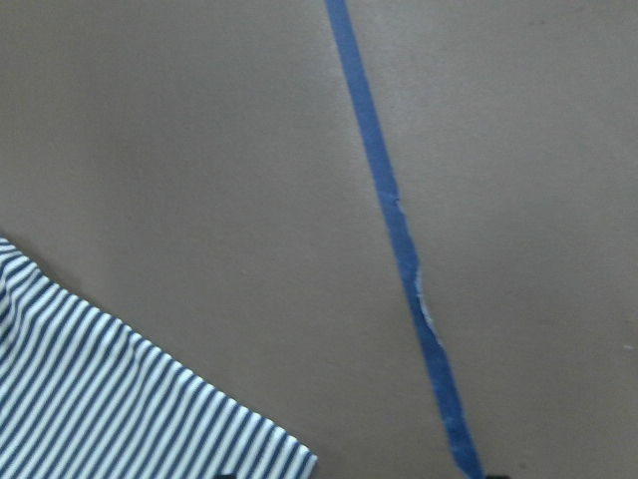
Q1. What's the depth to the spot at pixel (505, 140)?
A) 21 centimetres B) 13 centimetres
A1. A

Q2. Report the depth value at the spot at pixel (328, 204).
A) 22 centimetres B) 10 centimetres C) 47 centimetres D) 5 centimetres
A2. A

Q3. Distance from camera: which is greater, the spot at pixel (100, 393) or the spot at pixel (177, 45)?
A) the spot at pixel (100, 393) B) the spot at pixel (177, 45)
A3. B

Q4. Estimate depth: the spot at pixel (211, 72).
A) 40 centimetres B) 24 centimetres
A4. B

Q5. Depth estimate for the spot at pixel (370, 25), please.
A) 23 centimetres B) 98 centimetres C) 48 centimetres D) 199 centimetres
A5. A

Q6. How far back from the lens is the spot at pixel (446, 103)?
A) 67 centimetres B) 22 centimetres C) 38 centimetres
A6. B

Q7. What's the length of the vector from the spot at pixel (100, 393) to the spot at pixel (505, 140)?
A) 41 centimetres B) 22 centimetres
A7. B

